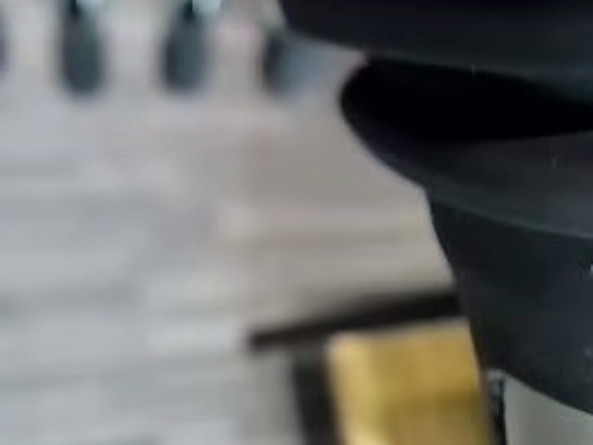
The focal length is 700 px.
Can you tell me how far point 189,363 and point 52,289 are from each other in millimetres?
144

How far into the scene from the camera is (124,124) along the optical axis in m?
0.670

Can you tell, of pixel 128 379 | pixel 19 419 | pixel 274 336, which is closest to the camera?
pixel 19 419

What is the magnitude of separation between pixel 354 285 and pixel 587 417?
651 mm

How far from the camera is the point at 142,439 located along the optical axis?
0.604 meters

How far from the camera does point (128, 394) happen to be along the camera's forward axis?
606 mm

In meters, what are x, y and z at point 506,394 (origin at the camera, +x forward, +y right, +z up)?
(0.118, 0.032, -0.027)

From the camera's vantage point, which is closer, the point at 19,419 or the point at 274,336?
the point at 19,419

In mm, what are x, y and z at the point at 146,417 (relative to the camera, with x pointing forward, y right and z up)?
(610, -132, -172)

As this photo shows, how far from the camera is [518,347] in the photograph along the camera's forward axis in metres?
0.111

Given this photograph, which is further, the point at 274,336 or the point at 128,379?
the point at 274,336

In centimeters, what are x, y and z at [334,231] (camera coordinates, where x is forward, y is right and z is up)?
(76.3, 3.7, -0.9)

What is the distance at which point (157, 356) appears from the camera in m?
0.628

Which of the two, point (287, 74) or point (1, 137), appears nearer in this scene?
point (287, 74)

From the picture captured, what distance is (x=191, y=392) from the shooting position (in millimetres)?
638

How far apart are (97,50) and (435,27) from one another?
10.3 centimetres

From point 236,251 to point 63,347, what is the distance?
0.197m

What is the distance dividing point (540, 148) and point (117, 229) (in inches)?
23.09

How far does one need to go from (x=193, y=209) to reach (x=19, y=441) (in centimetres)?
26.8

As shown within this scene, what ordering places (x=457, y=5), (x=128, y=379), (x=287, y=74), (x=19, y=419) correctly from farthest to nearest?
(x=128, y=379) > (x=19, y=419) > (x=287, y=74) > (x=457, y=5)

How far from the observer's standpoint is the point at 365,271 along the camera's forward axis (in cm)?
77.0

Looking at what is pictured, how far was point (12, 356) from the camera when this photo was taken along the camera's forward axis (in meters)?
0.559

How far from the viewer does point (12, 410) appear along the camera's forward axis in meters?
0.549
